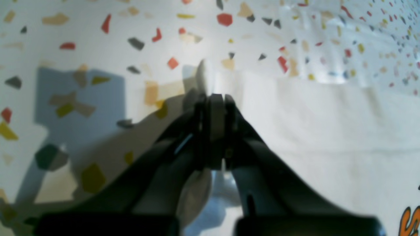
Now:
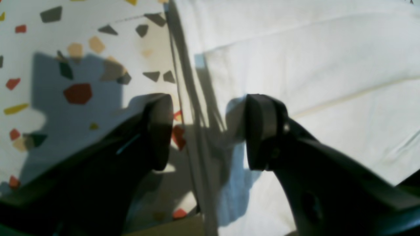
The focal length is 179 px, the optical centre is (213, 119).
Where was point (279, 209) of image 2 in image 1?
out of view
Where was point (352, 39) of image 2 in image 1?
out of view
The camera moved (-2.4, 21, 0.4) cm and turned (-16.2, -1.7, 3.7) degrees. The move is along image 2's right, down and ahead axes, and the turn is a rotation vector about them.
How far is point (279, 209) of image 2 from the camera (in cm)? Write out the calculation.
In image 1: out of view, so can't triangulate
Depth: about 12.7 cm
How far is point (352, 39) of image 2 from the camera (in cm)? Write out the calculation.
In image 1: out of view, so can't triangulate
Depth: about 13.8 cm
